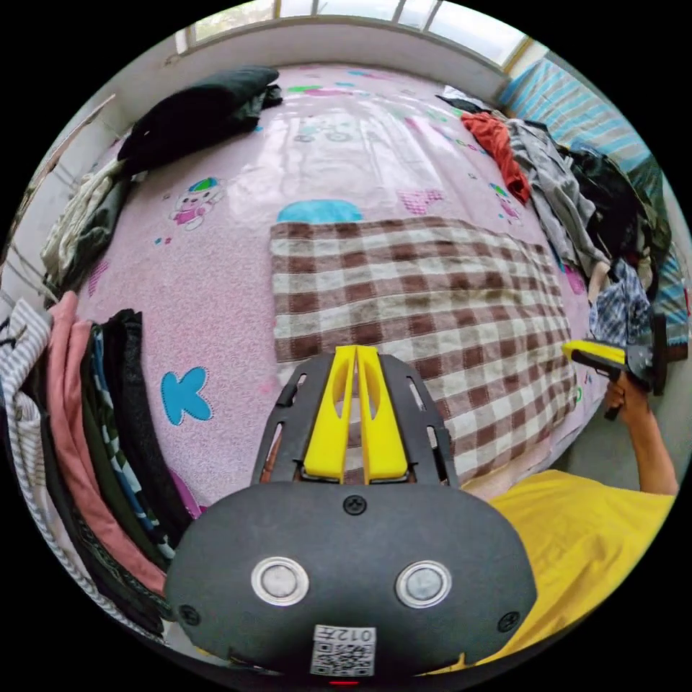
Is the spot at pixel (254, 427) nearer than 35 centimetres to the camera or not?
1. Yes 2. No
1
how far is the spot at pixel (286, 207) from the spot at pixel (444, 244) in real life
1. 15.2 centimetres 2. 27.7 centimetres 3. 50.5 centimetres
2
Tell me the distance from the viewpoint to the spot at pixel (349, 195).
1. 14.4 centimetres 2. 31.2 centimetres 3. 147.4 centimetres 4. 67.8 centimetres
2
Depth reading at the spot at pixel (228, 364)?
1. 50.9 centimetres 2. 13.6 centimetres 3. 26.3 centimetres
3
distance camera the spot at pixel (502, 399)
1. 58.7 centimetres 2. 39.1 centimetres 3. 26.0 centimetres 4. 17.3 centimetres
3
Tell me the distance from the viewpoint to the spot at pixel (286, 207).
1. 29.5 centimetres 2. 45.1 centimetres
1
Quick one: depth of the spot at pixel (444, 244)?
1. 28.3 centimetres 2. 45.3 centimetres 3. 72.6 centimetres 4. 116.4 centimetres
1
